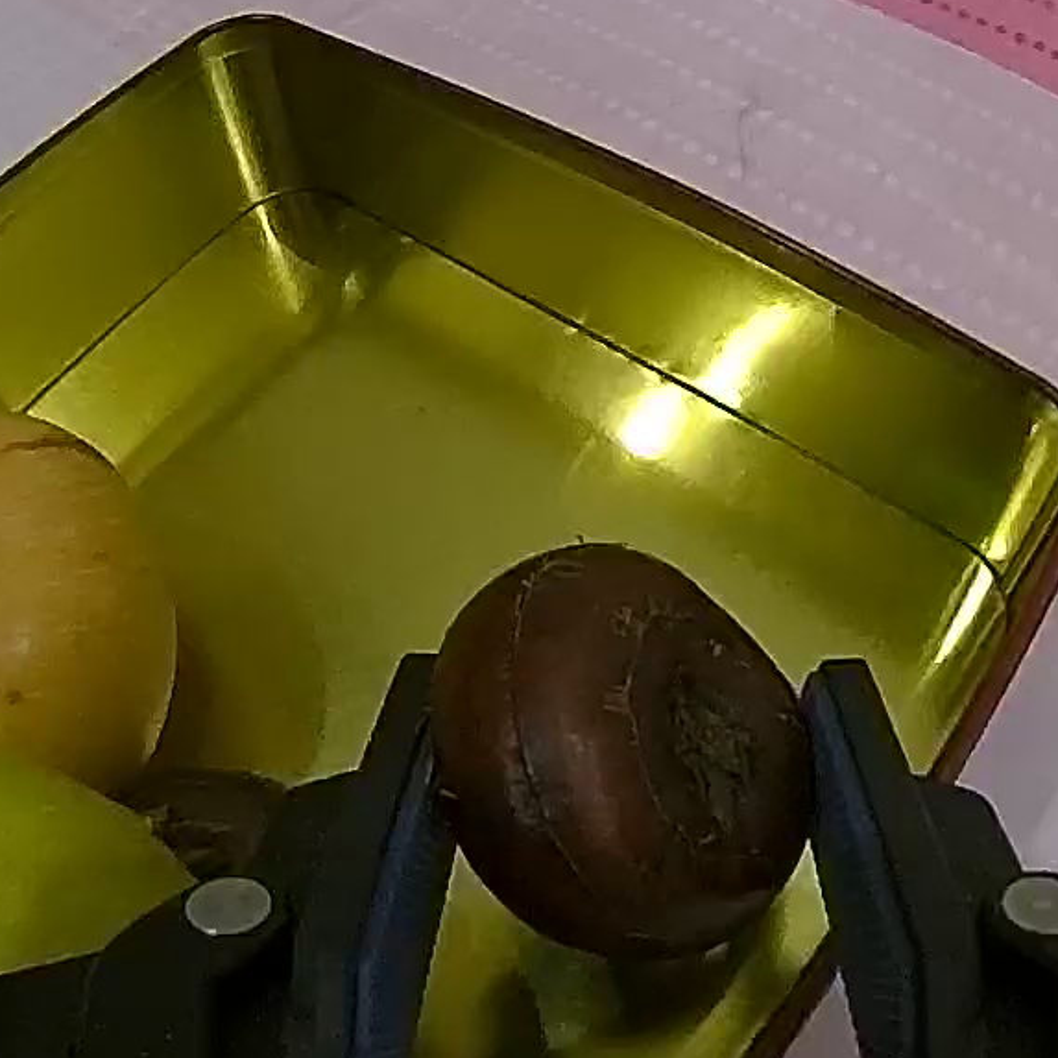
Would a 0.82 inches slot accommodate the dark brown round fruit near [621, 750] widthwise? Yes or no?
No.
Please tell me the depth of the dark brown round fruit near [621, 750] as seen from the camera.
Approximately 9.5 centimeters.
